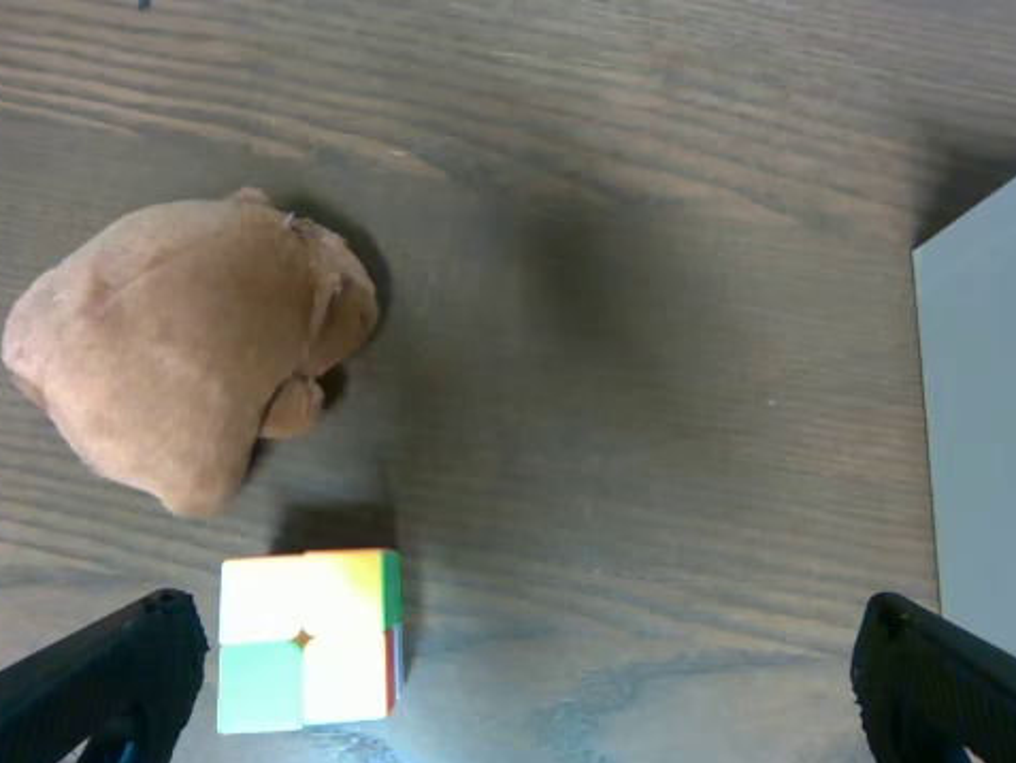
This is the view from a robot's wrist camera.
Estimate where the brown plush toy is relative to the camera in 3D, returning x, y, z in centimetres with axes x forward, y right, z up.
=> [19.5, -9.7, 1.5]
